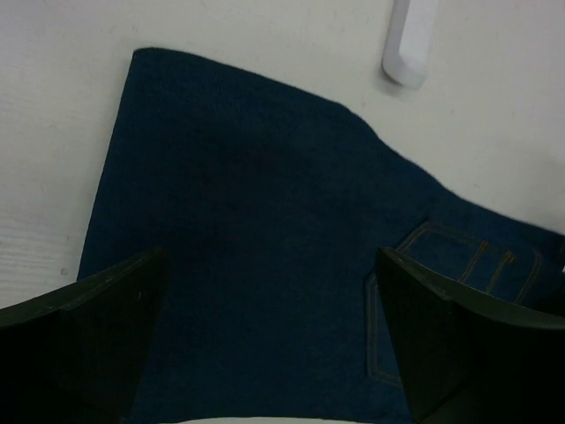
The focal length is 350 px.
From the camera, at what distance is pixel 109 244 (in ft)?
0.698

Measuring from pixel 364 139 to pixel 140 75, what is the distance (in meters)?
0.165

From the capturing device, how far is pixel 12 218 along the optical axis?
0.641ft

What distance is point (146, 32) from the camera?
0.211 metres

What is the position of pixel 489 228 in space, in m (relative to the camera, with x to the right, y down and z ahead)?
(0.210, 0.012, 0.351)

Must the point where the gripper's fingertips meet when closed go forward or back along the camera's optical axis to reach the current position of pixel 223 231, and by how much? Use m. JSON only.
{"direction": "forward", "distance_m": 0.091}

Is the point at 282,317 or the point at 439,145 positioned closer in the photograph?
the point at 282,317

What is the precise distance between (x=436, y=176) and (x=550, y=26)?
0.220 metres

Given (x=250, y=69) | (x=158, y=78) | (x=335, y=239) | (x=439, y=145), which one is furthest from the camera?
(x=439, y=145)

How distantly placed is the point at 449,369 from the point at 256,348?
0.197 meters

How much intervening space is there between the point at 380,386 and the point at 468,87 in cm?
29.6

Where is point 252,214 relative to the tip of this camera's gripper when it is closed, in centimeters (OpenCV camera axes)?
(-1.7, -1.8, 9.7)

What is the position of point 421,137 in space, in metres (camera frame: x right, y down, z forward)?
(0.124, -0.072, 0.312)

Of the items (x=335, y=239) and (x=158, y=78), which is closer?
(x=158, y=78)

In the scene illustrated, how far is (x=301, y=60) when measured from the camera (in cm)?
25.6

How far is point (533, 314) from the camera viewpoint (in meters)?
0.074

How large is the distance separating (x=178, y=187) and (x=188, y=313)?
0.281 ft

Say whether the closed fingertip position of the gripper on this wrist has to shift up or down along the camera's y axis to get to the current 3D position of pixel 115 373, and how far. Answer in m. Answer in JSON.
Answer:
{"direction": "down", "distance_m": 0.032}

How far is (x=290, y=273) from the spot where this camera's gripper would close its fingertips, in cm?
12.0

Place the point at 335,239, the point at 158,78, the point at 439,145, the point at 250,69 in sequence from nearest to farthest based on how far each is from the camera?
the point at 158,78 → the point at 250,69 → the point at 335,239 → the point at 439,145

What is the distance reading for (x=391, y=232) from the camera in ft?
0.988

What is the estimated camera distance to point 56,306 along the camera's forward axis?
3.32 inches

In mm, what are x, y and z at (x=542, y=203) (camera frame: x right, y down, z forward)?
(302, -15, 400)

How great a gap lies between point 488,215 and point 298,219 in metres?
0.216

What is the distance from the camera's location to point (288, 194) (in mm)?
255

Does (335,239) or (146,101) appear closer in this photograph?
(146,101)

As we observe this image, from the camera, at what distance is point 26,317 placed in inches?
2.93
